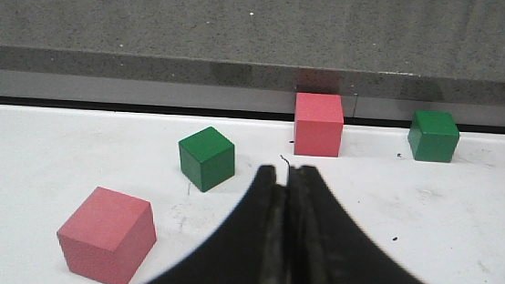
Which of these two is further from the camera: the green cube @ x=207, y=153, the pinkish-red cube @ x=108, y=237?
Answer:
The green cube sits farther back.
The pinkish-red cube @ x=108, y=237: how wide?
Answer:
Around 7.9 cm, I'd say.
